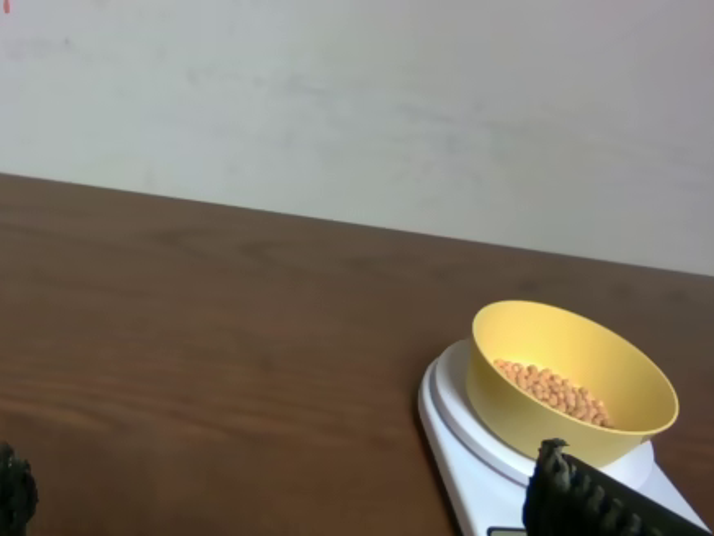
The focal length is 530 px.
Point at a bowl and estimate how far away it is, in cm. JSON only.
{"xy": [526, 332], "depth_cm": 36.4}
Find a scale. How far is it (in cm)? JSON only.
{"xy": [486, 473], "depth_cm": 30.3}
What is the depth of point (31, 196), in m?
0.536
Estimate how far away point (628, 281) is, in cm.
66.6
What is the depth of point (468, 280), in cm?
57.1
